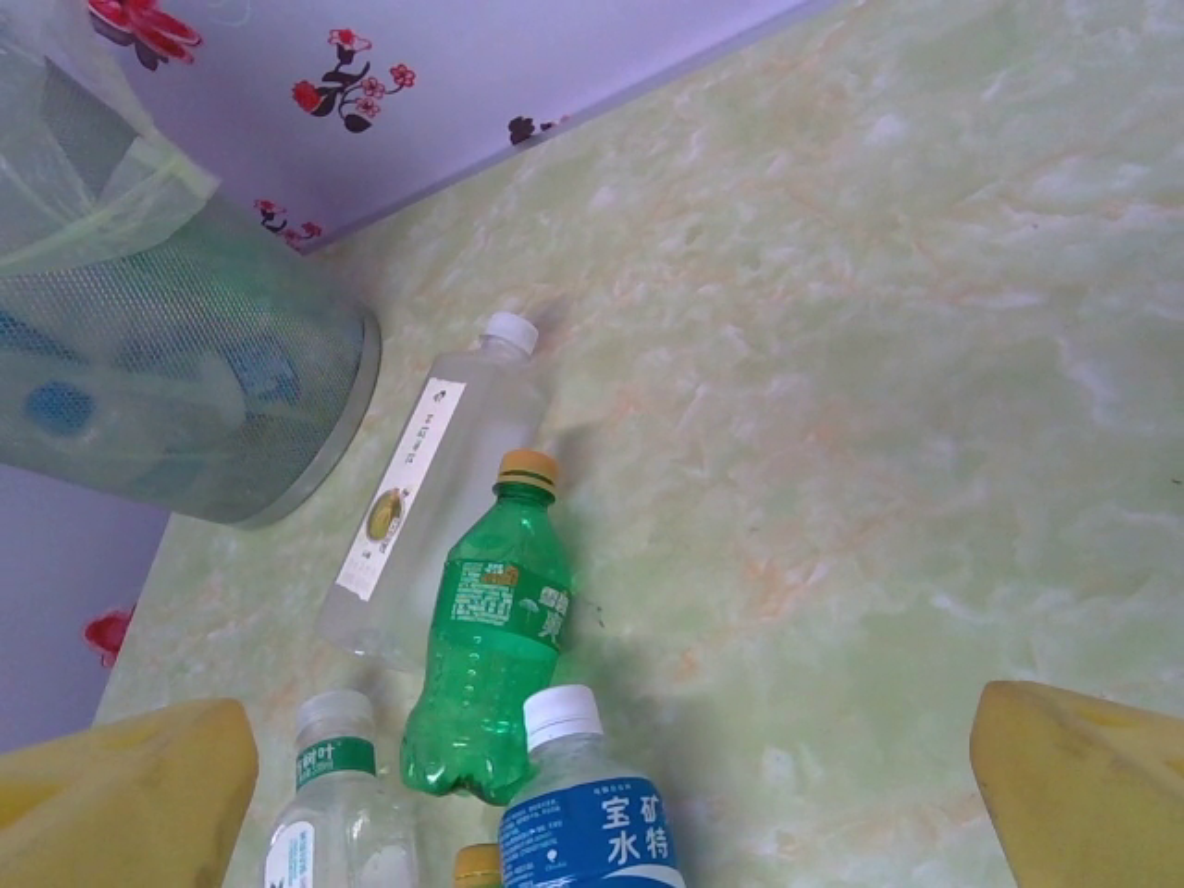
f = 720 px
**Question:** To get to the white-labelled bottle at 343,833 in this view, which way must the yellow cap at 524,467 slide, left or right?
**Answer:** left

**Question:** Does the green plastic bottle at 504,602 measure over 81 mm across? (Y/N)
**Answer:** N

**Question:** Where the white-capped bottle at 478,407 currently is, that's where the white-labelled bottle at 343,833 should go; what's the move in the camera's left/right, up/down and forward/back directions?
**Answer:** 52 mm right, 196 mm up, 62 mm forward

**Question:** In the displayed image, does the green plastic bottle at 504,602 lie down or up relative to the white-labelled bottle at 343,833?
**Answer:** up

